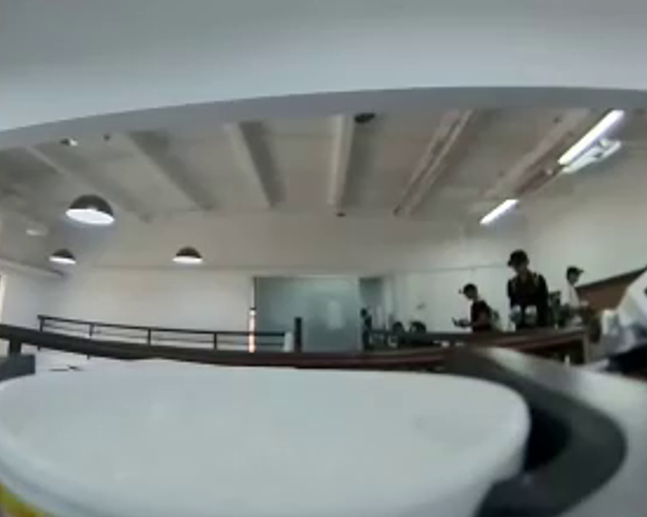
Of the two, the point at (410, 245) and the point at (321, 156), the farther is the point at (410, 245).
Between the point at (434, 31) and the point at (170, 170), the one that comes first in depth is the point at (434, 31).
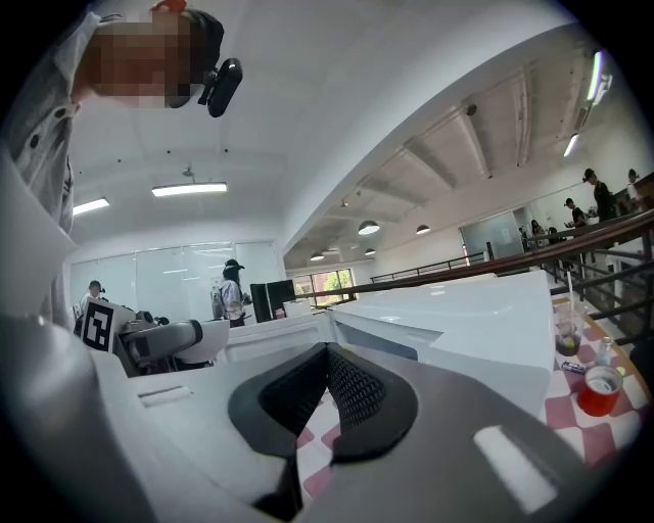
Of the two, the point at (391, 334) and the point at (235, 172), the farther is the point at (235, 172).
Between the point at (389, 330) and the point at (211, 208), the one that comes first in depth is the point at (389, 330).
